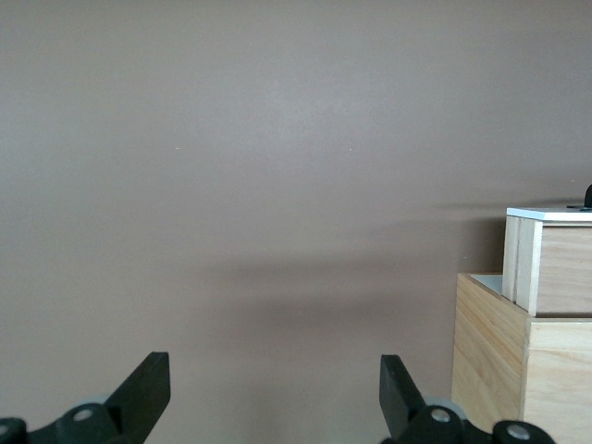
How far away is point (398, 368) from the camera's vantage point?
0.13 metres

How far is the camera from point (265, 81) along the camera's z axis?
55.5cm

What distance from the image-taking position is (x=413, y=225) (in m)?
0.58

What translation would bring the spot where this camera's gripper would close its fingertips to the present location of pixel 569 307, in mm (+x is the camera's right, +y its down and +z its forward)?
(316, 30, 238)

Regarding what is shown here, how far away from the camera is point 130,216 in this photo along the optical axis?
0.60 metres

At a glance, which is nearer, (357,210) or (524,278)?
(524,278)

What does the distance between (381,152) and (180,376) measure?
0.52 meters

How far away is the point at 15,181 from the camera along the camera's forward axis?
1.953 feet

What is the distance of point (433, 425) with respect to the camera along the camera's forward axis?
9.9 cm

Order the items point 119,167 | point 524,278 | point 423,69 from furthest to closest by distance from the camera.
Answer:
point 119,167 > point 423,69 > point 524,278

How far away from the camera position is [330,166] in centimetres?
57.0

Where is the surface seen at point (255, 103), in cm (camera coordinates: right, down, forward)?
(-6.8, -19.2, 56.0)

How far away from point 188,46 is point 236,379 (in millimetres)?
560

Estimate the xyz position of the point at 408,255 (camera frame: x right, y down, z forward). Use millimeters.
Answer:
(179, 49, 587)

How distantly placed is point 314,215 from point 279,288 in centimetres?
13.6

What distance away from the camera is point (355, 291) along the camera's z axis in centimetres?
60.0

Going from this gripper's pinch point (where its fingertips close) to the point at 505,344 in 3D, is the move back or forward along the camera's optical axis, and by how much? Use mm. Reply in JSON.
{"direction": "forward", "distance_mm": 268}

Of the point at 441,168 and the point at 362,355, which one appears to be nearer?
the point at 441,168

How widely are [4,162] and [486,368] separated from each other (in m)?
0.81

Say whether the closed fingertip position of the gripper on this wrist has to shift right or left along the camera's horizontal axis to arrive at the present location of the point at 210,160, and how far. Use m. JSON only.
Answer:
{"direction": "left", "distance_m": 0.132}

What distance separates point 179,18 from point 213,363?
1.865 ft

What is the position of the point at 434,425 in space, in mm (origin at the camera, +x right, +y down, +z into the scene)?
(38, 56, 99)

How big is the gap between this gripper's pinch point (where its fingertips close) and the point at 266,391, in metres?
0.53

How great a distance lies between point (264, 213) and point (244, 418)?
14.81 inches

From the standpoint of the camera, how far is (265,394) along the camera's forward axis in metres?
0.64

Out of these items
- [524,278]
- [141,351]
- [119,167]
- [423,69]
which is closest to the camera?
[524,278]
